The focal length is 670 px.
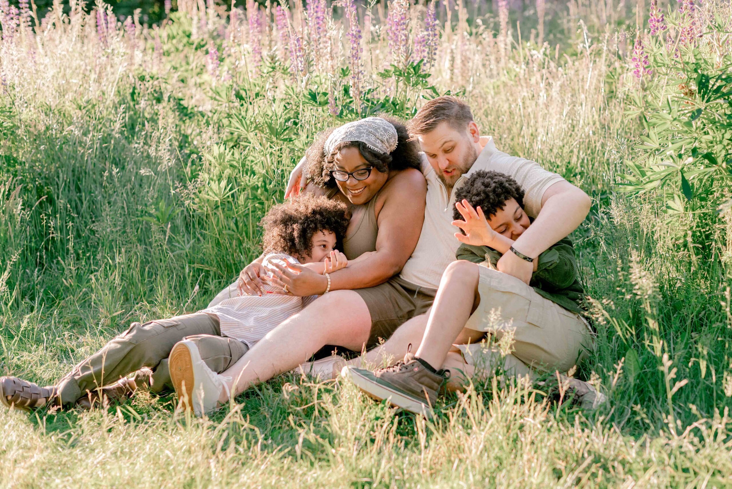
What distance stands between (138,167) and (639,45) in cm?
349

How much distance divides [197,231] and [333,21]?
182cm

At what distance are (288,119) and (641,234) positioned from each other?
7.91ft

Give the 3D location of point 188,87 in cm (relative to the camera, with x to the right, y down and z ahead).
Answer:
(-177, -156, 667)

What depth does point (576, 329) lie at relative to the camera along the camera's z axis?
9.45 feet

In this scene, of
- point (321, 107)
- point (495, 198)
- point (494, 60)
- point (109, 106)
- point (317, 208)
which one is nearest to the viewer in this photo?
point (495, 198)

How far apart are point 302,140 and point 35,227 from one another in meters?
2.02

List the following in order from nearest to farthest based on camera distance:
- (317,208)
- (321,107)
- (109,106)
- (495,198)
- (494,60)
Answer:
(495,198) < (317,208) < (321,107) < (109,106) < (494,60)

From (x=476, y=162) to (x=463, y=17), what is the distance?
3.47 metres

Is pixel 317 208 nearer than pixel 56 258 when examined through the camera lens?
Yes

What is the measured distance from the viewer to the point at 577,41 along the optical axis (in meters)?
6.21

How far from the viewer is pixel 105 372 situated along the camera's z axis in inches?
112

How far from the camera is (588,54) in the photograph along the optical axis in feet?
17.1

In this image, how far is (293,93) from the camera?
4547 mm

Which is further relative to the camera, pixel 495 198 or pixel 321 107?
pixel 321 107

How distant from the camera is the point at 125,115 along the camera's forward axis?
545cm

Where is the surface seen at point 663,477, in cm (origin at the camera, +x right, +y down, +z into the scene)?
(88, 69, 197)

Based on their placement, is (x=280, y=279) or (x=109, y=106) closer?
(x=280, y=279)

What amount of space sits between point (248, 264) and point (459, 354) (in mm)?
1579

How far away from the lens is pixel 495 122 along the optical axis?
206 inches

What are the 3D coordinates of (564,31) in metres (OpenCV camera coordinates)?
(3.24, -3.47, 10.93)

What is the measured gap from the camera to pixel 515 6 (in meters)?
15.6

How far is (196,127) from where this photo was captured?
5.73 m
